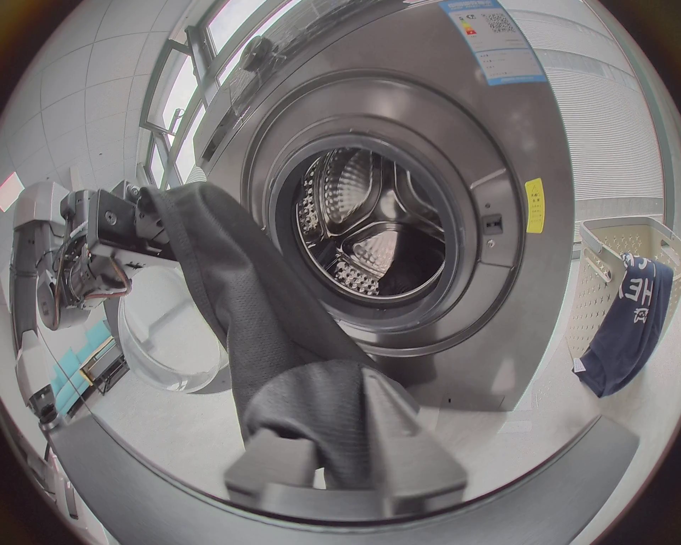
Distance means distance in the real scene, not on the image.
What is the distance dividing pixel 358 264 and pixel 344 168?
307 millimetres

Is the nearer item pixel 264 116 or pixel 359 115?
pixel 359 115

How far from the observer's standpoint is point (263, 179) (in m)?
0.28

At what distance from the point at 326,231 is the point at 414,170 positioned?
0.48 meters

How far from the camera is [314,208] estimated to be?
585 mm

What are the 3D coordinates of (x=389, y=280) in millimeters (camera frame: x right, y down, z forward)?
(129, 20, 470)

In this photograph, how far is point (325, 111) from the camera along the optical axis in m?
0.18

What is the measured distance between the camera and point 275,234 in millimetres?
327

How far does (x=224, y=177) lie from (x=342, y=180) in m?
0.33

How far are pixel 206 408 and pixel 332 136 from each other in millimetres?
1061

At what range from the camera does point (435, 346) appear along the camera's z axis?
0.28 meters

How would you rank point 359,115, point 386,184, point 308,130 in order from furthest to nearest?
point 386,184 → point 308,130 → point 359,115

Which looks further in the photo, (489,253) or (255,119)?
(255,119)

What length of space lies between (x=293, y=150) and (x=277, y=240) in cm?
16.4

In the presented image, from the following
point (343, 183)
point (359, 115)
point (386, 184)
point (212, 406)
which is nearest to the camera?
point (359, 115)

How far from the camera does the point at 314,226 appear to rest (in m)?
0.60

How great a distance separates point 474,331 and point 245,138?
1.518ft

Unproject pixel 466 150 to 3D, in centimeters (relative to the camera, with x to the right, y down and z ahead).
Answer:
(12.2, -11.7, 13.6)

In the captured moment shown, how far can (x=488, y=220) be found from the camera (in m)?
0.16

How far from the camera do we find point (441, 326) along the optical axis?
0.26 meters

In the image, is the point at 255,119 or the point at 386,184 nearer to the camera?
the point at 255,119

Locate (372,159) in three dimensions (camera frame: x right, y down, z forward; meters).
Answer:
(0.085, -0.297, 0.437)

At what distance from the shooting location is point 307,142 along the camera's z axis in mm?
206
